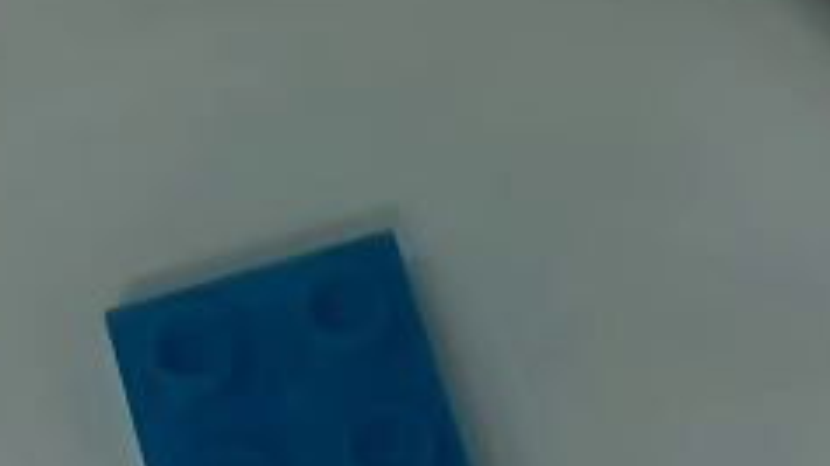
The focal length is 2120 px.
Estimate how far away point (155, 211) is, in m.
0.231
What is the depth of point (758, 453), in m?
0.218
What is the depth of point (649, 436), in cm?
21.9
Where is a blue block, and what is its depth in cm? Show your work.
Location: (281, 383)
Edge pixels: (146, 463), (439, 378)
Apparent span = √((439 - 146)² + (463 - 378)²) = 305 px
Actual span ≈ 3.1 cm
Distance from the camera = focal length × actual span / apparent span = 2120 × 3.1 / 305 = 21.5 cm
